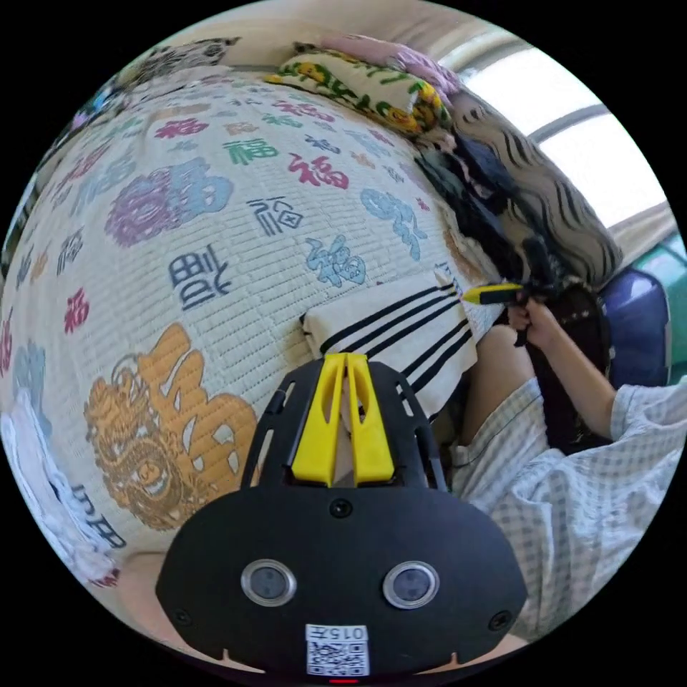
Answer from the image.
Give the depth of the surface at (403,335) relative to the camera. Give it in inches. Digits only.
8.8

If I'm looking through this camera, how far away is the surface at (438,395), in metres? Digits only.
0.233

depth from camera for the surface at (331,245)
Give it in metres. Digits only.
0.254

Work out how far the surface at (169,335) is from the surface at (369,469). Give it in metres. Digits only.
0.207

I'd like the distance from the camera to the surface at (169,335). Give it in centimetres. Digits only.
14.8

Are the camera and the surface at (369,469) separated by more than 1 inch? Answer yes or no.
yes

